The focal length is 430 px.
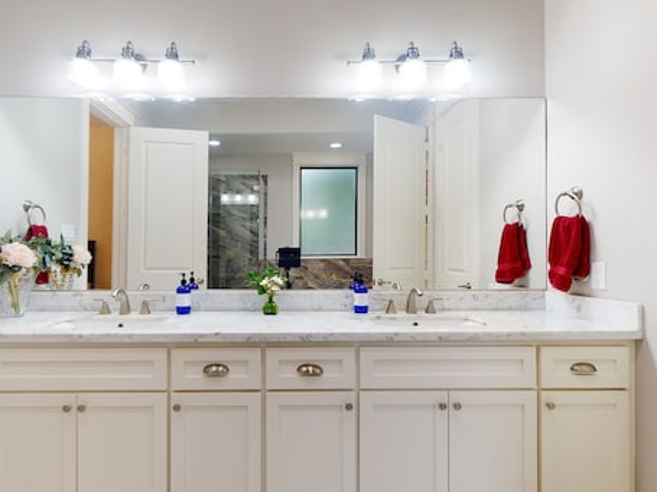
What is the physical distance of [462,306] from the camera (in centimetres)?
235

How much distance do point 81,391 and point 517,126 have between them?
2417mm

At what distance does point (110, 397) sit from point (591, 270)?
2099 millimetres

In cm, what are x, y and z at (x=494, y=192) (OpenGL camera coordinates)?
(88, 28, -240)

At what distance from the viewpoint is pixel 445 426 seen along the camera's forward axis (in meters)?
1.68

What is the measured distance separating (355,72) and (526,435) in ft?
6.09

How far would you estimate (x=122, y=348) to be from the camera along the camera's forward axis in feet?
5.12

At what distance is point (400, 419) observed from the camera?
167 cm

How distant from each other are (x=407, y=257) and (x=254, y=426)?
118 centimetres

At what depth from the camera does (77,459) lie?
60.0 inches

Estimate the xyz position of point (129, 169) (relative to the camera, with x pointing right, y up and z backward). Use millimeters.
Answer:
(-1042, 398, -2180)

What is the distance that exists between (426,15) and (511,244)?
1.29 m

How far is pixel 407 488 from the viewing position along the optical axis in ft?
5.45

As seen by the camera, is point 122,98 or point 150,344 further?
point 122,98

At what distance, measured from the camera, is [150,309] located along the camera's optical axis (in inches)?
84.9

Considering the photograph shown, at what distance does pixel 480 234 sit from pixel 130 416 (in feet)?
6.18

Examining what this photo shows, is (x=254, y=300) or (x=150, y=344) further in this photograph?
(x=254, y=300)

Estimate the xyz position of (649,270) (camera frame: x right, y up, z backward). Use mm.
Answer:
(1196, -94, -1745)

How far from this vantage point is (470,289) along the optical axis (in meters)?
2.37

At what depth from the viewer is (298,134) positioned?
2304mm
